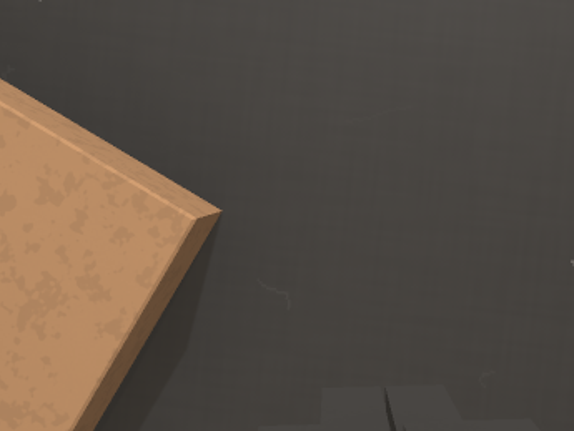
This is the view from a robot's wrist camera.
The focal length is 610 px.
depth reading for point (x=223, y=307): 19.0 centimeters
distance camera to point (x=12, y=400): 16.4 centimeters
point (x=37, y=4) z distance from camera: 18.9 centimeters
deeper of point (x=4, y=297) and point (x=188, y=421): point (x=188, y=421)
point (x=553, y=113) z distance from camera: 17.6 centimeters
